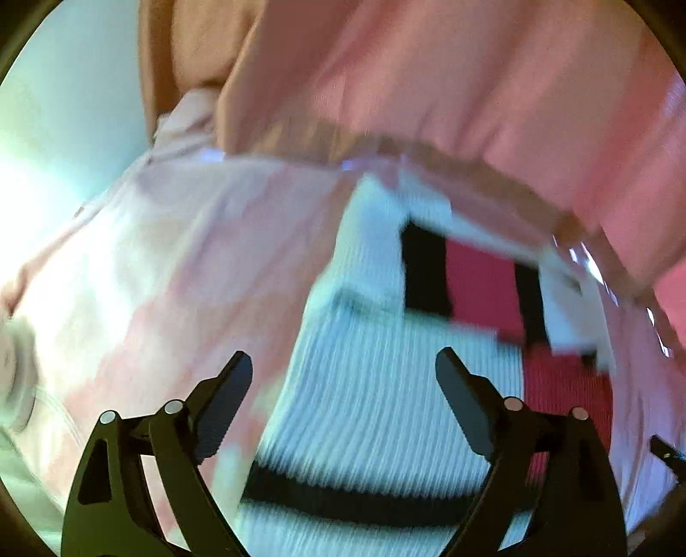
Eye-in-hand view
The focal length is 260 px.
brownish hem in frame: yep
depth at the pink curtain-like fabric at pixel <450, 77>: 245 millimeters
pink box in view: nope
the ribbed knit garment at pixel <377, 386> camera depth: 183 millimeters
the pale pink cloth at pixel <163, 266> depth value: 214 millimeters
